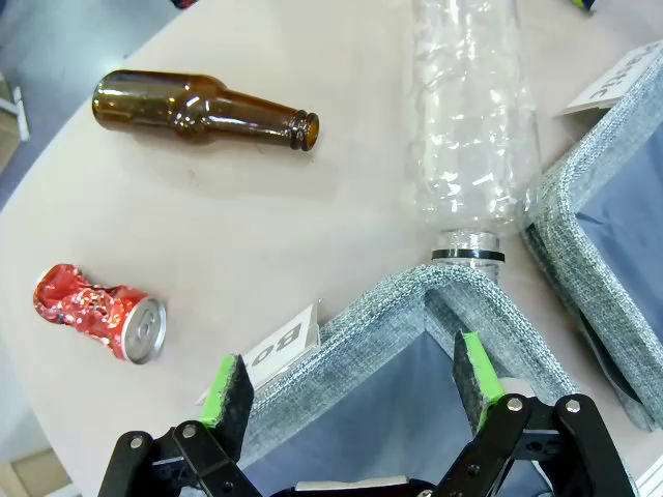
Q1. How far from the camera would you say the crushed red can at (x=98, y=314) is in m? Reply in plain English.
A1. 0.232 m.

Q2. Give me the depth of the surface at (x=388, y=72). I need it in m. Reply in plain English.
A2. That's 0.261 m.

Q3. Need depth of the surface at (x=315, y=94) from the camera. I need it in m. Reply in plain English.
A3. 0.268 m from the camera.

Q4. I need to know which of the surface at (x=628, y=184) and the surface at (x=255, y=72) is farther from the camera. Reply in plain English.
A4. My answer is the surface at (x=255, y=72).

